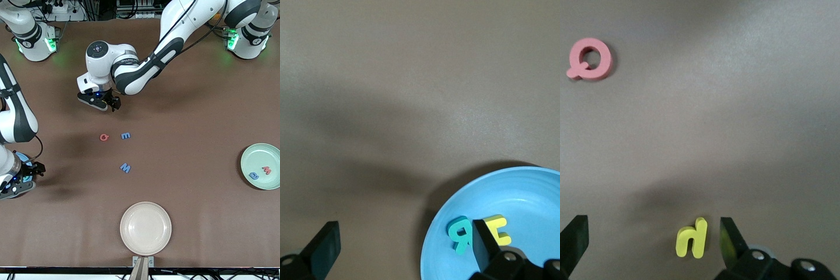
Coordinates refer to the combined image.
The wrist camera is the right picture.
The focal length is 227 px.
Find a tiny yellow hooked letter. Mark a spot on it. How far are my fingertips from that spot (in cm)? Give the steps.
Where the fingertips would meet: at (654, 227), depth: about 16.4 cm
Tiny yellow hooked letter: at (699, 238), depth: about 18.7 cm
Ahead = object depth - fingertip depth = 18.7 - 16.4 = 2.3 cm
Right of the fingertips: about 3.6 cm
Down from the fingertips: about 1.7 cm
Distance = sqrt(ahead^2 + right^2 + down^2) = sqrt(2.3^2 + 3.6^2 + 1.7^2) = 4.6 cm
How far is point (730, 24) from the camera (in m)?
0.189
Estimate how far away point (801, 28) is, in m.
0.192
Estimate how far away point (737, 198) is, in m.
0.196
